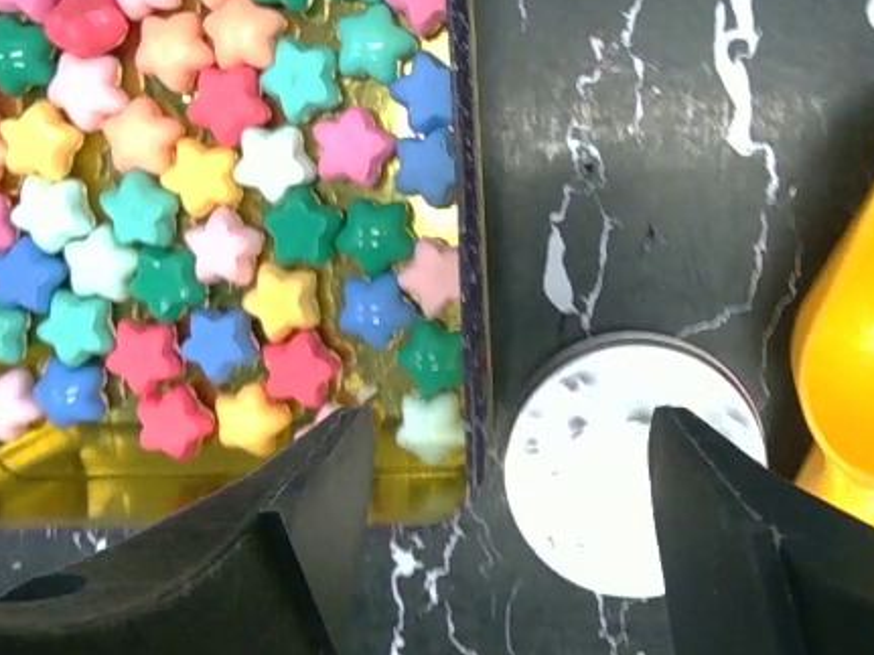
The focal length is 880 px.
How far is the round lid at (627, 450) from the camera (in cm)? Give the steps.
Physical size: about 8.4 cm
Edge pixels: (544, 561), (703, 351)
Apparent size = sqrt((703 - 544)^2 + (561 - 351)^2) = 263 px
Distance = focal length * physical size / apparent size = 880 * 8.4 / 263 = 28.1 cm
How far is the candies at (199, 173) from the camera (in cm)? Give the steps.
Physical size: about 2.4 cm
Edge pixels: (193, 136), (206, 214)
Apparent size = sqrt((206 - 193)^2 + (214 - 136)^2) = 79 px
Distance = focal length * physical size / apparent size = 880 * 2.4 / 79 = 26.7 cm
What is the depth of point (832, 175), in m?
0.27
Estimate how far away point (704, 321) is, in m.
0.28
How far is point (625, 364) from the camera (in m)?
0.27
